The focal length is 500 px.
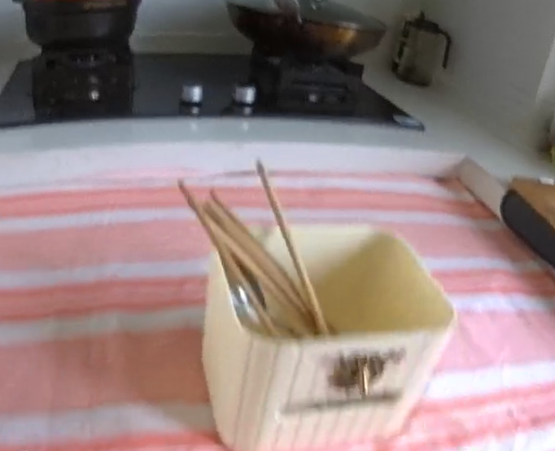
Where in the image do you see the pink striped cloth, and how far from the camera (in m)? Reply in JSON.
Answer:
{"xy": [54, 352], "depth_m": 0.398}

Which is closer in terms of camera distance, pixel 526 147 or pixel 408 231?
pixel 408 231

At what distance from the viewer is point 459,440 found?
390 mm

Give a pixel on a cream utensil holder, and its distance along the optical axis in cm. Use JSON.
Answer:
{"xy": [327, 369], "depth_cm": 30.9}

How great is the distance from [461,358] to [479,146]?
21.78 inches

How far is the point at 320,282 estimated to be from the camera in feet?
1.398

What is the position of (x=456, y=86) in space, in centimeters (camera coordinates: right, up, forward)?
(44.3, 36.0, 117.4)

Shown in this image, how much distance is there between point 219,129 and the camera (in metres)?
0.738

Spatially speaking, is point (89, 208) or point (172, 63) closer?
point (89, 208)

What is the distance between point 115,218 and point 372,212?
13.73 inches

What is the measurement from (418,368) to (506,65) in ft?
3.003

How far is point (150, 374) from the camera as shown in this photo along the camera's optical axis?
398 millimetres

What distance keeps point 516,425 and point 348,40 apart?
2.318 ft

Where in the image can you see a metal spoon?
(246, 302)

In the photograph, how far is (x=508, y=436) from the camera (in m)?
0.401

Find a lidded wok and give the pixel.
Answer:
(305,19)

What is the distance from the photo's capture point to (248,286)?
0.368 metres

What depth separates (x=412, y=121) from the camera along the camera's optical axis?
91.0cm

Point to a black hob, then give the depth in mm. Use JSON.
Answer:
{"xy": [201, 93], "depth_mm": 856}

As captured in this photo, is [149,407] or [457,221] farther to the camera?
[457,221]

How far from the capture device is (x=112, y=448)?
0.330m

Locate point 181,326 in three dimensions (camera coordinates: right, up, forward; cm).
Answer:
(-9.0, -9.3, 45.3)

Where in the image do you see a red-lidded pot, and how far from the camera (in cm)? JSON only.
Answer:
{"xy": [83, 3], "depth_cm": 73.3}
